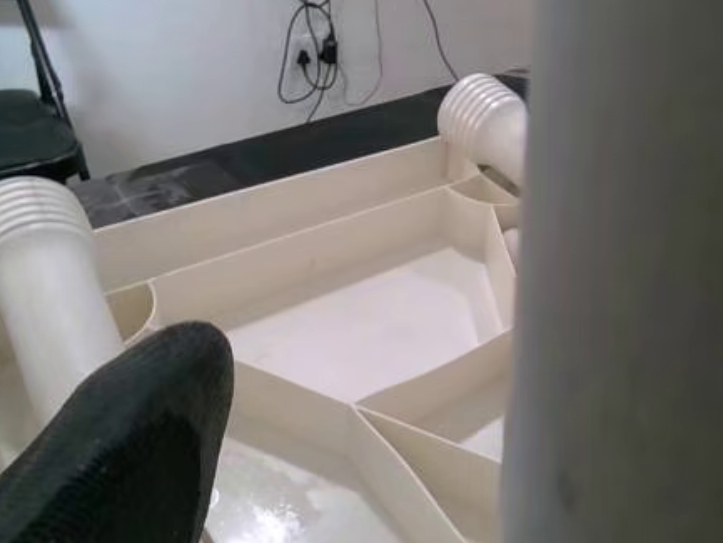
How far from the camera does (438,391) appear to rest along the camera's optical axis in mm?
276

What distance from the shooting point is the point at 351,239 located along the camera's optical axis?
0.368 m

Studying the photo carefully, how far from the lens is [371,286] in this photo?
1.177ft

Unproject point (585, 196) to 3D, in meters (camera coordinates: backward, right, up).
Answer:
(-0.057, 0.019, 0.006)

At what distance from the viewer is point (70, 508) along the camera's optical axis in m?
0.063

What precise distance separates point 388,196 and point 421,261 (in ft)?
0.160

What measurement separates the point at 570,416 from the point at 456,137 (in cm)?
36.7

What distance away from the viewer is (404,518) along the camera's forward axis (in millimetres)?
232

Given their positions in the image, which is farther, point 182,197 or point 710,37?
point 182,197

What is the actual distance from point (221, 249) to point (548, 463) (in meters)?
0.302

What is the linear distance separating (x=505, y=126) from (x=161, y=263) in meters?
0.200

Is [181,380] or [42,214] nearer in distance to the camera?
[181,380]

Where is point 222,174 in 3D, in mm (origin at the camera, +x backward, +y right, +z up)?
(-440, -88, 62)

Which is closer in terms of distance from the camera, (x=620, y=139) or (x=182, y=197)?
(x=620, y=139)

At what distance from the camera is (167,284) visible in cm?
32.0

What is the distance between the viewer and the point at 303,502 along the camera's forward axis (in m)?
0.244

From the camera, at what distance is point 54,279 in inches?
9.82

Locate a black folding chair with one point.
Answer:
[5, 144]
